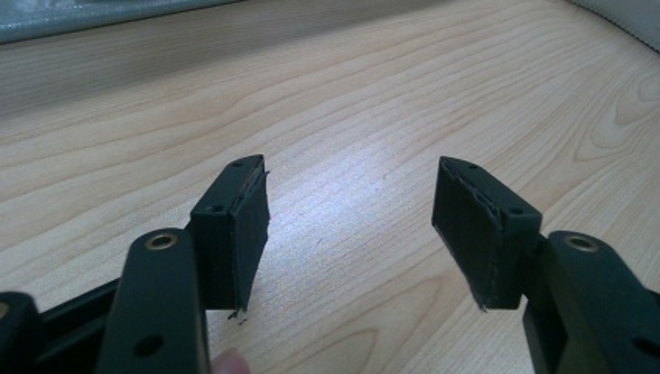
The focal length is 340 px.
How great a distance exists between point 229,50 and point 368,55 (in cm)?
8.6

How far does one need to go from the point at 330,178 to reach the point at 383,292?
2.26 inches

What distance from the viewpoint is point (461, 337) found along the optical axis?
140mm

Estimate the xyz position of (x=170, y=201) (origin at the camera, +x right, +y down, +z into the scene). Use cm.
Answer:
(-6.6, 0.6, 13.8)

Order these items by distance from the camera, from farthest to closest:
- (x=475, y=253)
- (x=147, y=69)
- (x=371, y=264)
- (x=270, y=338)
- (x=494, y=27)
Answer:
(x=494, y=27) → (x=147, y=69) → (x=371, y=264) → (x=270, y=338) → (x=475, y=253)

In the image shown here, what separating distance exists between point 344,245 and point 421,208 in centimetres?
4.6

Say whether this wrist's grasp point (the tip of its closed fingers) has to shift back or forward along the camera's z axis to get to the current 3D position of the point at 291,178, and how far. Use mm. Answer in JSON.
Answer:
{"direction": "forward", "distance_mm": 50}

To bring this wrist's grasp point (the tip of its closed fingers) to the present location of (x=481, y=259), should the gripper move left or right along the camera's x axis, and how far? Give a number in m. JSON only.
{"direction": "right", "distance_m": 0.033}

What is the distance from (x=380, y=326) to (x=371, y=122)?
0.349 feet

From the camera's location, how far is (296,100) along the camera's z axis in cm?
18.3

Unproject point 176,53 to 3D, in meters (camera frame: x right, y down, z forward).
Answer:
(-0.081, -0.071, 0.178)

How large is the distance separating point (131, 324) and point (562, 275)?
0.248 feet

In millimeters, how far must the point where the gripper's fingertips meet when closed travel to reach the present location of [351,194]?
55

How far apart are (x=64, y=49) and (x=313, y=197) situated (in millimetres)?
140

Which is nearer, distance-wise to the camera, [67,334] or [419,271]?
[67,334]

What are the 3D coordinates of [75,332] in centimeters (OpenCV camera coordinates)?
(-4.8, 2.8, 6.4)

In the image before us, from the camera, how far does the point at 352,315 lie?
134mm

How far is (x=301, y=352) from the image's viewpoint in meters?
0.123

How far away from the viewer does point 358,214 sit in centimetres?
15.8

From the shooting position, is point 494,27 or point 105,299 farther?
point 494,27

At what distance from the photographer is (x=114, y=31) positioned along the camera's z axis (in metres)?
0.175

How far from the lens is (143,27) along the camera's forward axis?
0.181 meters

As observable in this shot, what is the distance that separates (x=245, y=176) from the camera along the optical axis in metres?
0.092

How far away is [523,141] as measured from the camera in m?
0.214

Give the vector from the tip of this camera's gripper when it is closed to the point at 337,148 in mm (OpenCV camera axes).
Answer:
(-1, -15, 66)

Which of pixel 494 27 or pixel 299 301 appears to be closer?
pixel 299 301

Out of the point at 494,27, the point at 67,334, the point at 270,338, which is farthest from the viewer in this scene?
the point at 494,27
